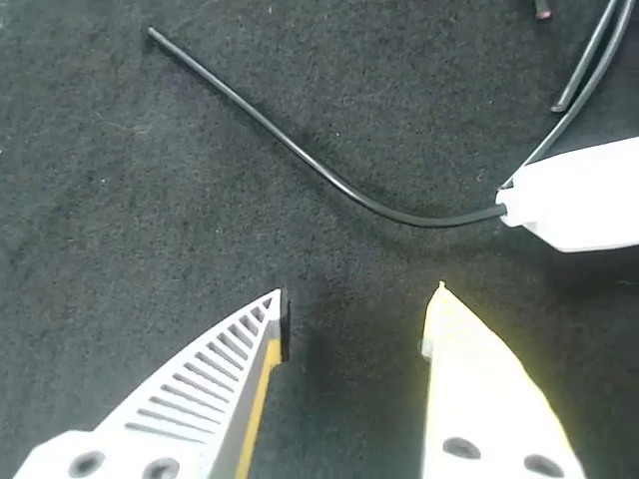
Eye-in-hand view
camera-to-point (478, 342) distance (mm) ... 101
3D dist the white connector at (584, 200) to point (478, 342) (mm) ... 46
closer: point (321, 29) or the white connector at (584, 200) ... white connector at (584, 200)
measured depth of point (492, 258) (mm) ... 137
lens-to-point (436, 133) distance (mm) ... 142
depth of point (602, 65) (mm) ... 138
depth to point (362, 269) (mm) ... 139
point (602, 65) to point (436, 133) straight line (mm) ... 54
